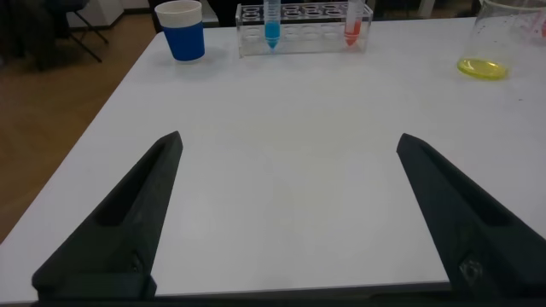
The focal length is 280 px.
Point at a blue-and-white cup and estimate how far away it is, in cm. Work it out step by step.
Location: (186, 37)
Edge pixels: (163, 32), (203, 29)
Apparent size = sqrt((203 - 163)^2 + (32 - 29)^2) = 40 px
Actual size ≈ 6.5 cm
Distance = focal length * actual size / apparent size = 280 * 6.5 / 40 = 45.5 cm
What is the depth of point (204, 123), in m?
0.37
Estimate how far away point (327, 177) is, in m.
0.29
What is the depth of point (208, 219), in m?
0.26
